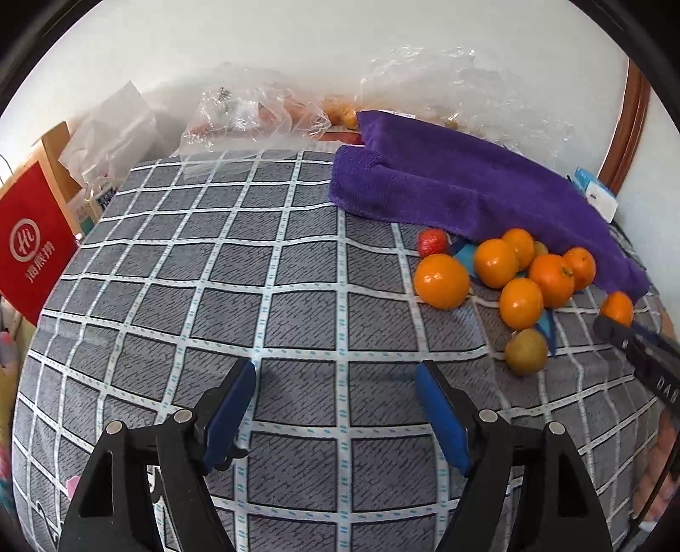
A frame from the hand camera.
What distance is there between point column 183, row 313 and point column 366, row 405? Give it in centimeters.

Around 11.0 cm.

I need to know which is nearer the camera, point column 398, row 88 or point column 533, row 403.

Point column 533, row 403.

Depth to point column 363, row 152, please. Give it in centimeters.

Around 17.6 cm.

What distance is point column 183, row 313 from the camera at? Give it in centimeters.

Around 13.1 cm.

